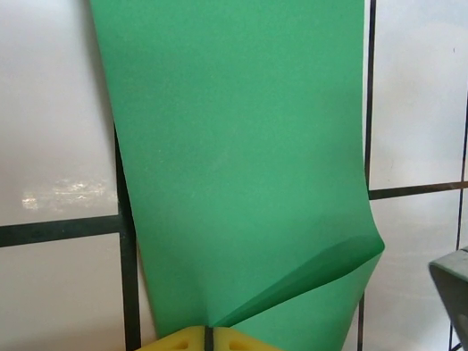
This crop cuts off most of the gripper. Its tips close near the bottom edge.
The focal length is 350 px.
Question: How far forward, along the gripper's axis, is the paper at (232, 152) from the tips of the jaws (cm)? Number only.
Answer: 2.5

